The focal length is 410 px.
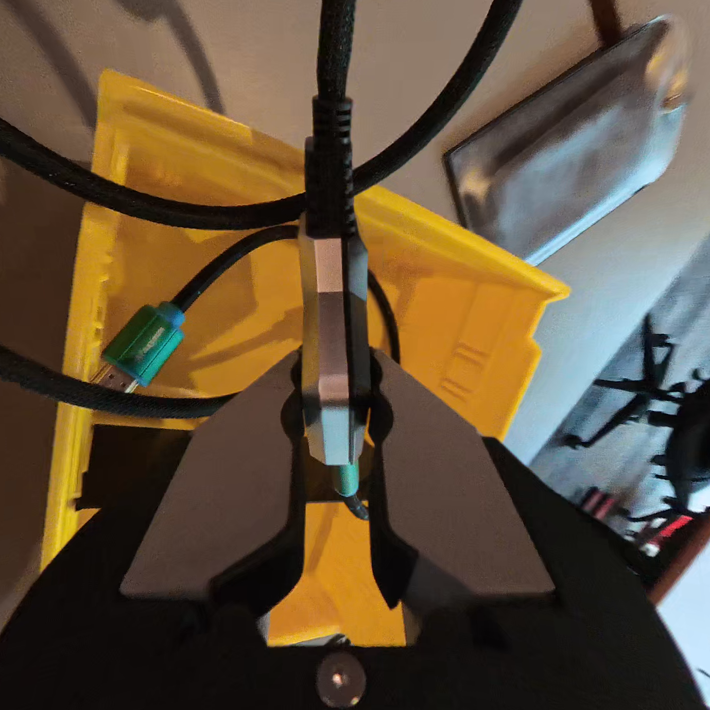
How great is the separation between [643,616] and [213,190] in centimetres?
18.3

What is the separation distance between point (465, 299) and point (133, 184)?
0.603 ft

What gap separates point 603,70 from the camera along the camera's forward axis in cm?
31.1

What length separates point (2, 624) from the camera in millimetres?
226

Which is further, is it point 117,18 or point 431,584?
point 117,18

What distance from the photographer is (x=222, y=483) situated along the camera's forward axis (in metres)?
0.079

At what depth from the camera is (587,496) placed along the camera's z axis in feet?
7.559

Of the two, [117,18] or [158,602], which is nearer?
[158,602]

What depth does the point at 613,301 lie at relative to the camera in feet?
1.419

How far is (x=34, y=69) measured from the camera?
0.566ft

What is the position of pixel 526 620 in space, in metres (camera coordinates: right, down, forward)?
(0.025, 0.039, 0.058)

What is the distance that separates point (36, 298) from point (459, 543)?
0.217m

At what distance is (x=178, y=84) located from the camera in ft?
0.653

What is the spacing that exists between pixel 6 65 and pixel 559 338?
1.378 feet

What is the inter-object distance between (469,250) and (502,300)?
0.060m

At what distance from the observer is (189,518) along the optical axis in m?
0.071

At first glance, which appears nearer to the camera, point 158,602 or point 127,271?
point 158,602

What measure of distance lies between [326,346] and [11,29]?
0.601ft

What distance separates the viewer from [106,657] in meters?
0.050

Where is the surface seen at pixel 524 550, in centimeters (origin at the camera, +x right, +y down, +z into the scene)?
(2.8, 3.3, 6.8)

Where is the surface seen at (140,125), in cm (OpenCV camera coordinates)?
(-6.0, -6.3, 12.0)
